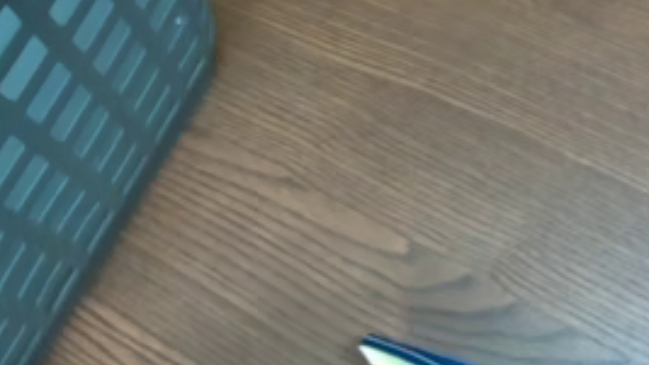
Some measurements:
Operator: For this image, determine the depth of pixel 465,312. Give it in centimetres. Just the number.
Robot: 43.8
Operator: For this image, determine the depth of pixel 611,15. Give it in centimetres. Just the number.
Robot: 48.4
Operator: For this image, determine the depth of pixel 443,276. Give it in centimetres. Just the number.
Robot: 44.7
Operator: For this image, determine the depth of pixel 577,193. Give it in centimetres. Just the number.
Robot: 45.1
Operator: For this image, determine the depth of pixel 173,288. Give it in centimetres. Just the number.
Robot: 46.9
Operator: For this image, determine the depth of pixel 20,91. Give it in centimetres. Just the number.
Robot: 31.2
